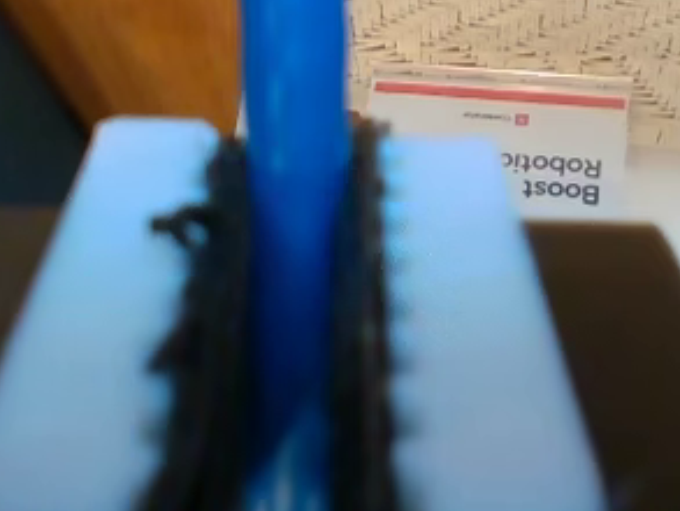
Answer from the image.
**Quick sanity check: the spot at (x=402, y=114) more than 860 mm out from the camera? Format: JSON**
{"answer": true}

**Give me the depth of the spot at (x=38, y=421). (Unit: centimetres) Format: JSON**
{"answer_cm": 7.2}

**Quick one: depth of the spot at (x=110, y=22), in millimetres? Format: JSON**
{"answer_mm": 2399}

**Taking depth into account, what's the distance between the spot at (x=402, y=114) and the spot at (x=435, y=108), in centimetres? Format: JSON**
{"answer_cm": 3.9}

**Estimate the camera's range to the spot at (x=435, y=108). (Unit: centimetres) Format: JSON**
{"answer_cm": 166.6}

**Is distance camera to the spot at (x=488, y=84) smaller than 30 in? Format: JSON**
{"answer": false}

